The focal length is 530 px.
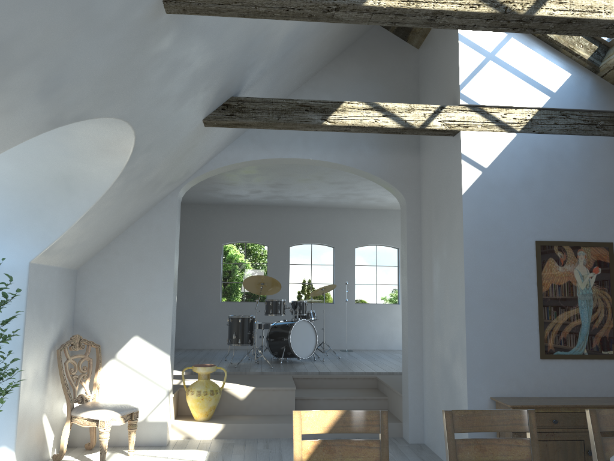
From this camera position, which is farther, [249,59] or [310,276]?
[310,276]

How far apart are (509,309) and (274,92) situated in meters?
3.16

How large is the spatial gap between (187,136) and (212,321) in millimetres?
6605

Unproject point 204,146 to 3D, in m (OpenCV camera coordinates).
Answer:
(-1.04, -0.85, 5.39)

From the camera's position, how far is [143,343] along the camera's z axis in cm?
565

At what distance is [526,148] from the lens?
16.1 feet

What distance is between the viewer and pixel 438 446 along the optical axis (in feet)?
17.4

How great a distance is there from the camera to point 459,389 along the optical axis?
4.77 m

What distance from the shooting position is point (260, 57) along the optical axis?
4.50m

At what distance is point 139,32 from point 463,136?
3084 millimetres

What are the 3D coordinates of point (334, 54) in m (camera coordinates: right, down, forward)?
(0.31, -2.00, 6.06)

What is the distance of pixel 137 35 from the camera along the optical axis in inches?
115

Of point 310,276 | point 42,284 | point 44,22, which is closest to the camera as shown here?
point 44,22

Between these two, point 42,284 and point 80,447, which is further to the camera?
point 80,447

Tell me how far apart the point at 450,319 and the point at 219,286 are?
6608mm

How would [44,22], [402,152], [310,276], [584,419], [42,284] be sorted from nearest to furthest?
[44,22] → [584,419] → [42,284] → [402,152] → [310,276]

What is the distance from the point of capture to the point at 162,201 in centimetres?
585

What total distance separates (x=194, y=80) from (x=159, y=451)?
3.66 m

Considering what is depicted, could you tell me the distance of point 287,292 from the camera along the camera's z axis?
432 inches

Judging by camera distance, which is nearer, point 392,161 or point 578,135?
point 578,135

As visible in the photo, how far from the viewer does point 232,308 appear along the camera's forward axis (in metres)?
10.8

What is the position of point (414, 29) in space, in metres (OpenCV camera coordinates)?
(1.22, -2.27, 6.01)

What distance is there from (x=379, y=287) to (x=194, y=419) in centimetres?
599
